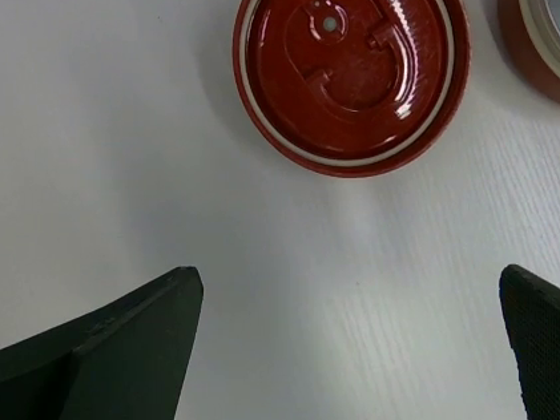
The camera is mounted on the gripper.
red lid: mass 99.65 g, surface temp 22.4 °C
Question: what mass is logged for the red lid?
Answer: 99.65 g

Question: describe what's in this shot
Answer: A glossy dark red round lid with a pale ring lies on a light grey-white surface, with part of a reddish-brown round object at the top right and two dark gripper fingers at the lower corners.

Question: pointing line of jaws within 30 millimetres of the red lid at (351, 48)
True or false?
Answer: True

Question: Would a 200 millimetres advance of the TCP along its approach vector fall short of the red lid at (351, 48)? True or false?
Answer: False

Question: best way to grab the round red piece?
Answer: Grip it by opposite sides of its outer rim

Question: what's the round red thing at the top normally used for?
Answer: Covering a cup or container

